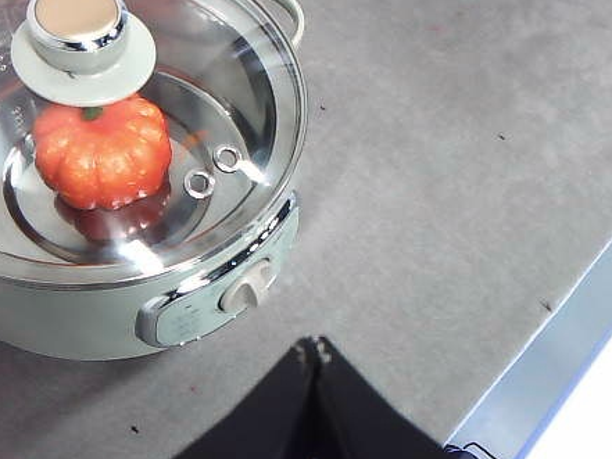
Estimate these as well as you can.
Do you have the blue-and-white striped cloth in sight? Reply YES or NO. NO.
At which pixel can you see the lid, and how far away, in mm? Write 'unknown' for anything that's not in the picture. x=82, y=104, 322 millimeters
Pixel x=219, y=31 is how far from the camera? 415 millimeters.
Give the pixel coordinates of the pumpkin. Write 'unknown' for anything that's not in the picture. x=104, y=151
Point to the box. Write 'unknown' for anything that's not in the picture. unknown
